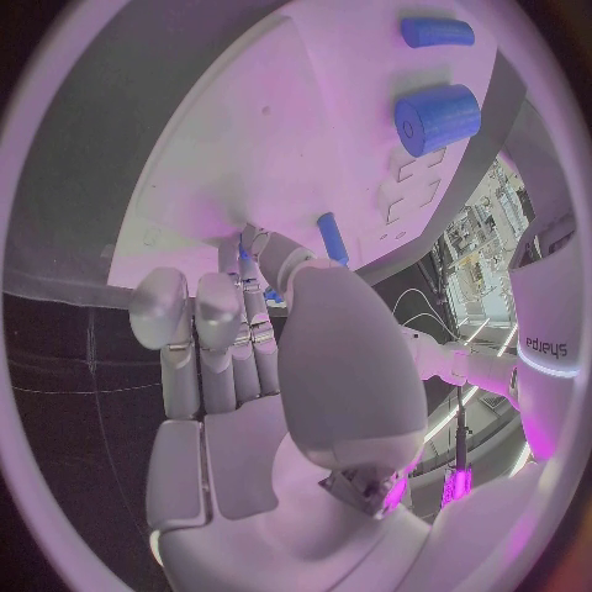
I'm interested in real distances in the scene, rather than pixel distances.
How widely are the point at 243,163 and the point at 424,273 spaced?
34.82 inches

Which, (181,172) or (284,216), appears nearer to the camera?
(181,172)

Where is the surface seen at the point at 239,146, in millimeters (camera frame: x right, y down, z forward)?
(-29, -68, 78)

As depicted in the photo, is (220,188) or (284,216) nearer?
(220,188)

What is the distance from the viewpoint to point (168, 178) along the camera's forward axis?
74 millimetres

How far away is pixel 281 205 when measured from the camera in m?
0.131

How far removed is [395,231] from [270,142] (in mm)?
241

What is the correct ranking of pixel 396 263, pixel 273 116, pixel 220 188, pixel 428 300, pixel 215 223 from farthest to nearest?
pixel 428 300 > pixel 396 263 > pixel 215 223 > pixel 220 188 > pixel 273 116

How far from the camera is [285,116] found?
0.229 ft

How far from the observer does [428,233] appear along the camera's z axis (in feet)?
1.091

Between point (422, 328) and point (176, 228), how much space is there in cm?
91.8

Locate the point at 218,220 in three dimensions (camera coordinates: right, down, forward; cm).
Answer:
(-5.7, -4.8, 12.1)

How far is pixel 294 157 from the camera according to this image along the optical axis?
0.095 meters

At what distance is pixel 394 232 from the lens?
0.238m

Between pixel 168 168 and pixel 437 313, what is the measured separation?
3.179ft

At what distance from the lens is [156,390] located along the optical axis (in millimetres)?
498

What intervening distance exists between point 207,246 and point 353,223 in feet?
0.538

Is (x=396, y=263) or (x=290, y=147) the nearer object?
(x=290, y=147)

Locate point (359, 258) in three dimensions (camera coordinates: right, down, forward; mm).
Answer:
(133, -56, 298)

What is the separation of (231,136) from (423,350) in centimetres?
51.7

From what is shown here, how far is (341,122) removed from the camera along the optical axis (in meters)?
0.079

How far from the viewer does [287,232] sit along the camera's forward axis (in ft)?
0.539

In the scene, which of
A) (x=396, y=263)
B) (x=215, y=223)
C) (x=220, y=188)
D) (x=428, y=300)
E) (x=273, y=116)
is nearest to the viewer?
(x=273, y=116)
